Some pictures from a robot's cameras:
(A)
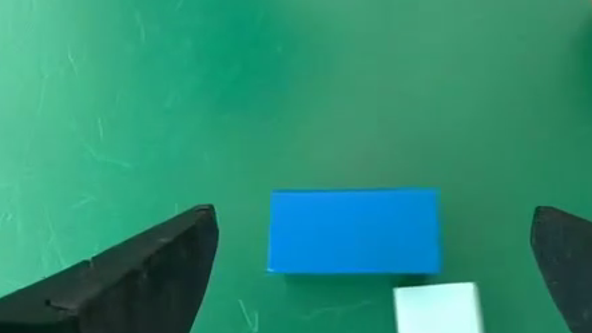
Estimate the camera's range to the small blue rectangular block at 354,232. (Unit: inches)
Approx. 5.7 inches.
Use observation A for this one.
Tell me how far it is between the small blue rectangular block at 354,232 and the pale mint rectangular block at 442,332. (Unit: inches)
Approx. 1.9 inches.
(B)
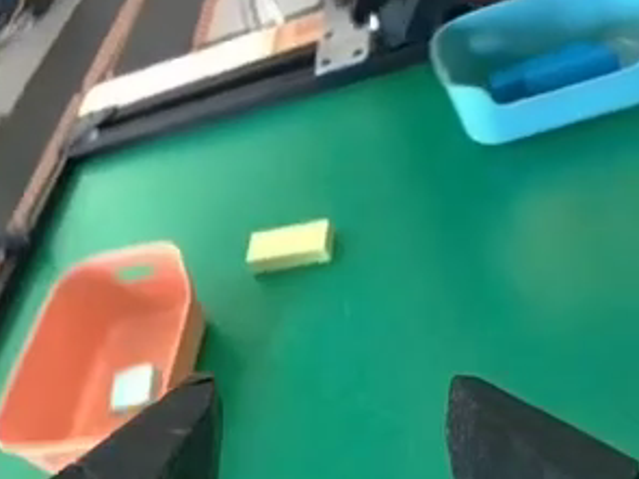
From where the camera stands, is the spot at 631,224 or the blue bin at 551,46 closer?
The spot at 631,224.
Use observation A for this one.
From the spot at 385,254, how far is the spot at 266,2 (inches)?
Approx. 5.2 inches.
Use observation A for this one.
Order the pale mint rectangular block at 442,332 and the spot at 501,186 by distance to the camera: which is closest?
The pale mint rectangular block at 442,332.
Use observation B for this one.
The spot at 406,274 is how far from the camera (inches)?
Approx. 18.1 inches.
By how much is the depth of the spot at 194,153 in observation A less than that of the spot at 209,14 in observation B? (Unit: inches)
125.8 inches.
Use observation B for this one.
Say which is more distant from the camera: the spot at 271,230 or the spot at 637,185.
The spot at 271,230.
